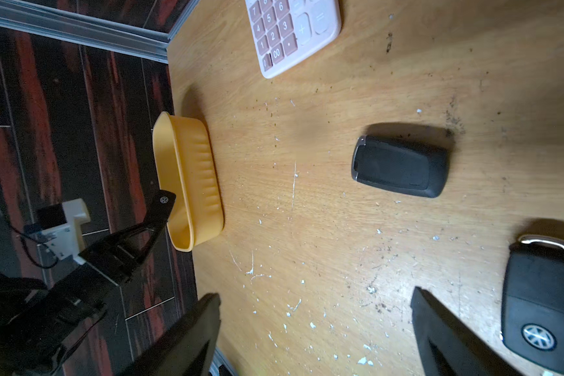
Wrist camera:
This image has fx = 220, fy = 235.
Operator: How do I reposition the tool tip sideways and up or down so it's aimed at the black key fob located at (x=399, y=166) (inches)? Just the number. Positive means right and down.
Robot: 2.5, -0.9
Operator: Based on this wrist cam shot, is the yellow storage box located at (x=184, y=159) left of where the TCP is now?
Robot: yep
Operator: Along the approach direction, how far is the black key fob located at (x=399, y=166) past the fingertips (inches)? Just the number.
Robot: 3.4
